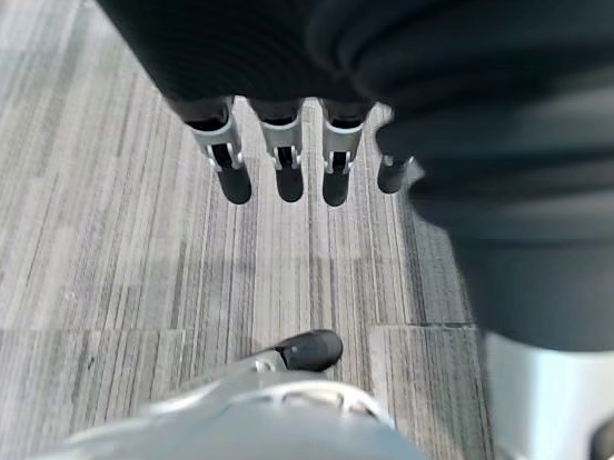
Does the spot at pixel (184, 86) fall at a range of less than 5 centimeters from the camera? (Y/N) N
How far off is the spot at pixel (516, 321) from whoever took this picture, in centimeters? roughly 6.6 centimeters
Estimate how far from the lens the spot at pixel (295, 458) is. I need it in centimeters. roughly 19.1 centimeters
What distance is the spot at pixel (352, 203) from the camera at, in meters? roughly 0.597 meters
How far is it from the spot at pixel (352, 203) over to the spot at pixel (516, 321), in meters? roughly 0.536 meters
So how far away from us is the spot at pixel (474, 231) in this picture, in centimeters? roughly 6.4 centimeters
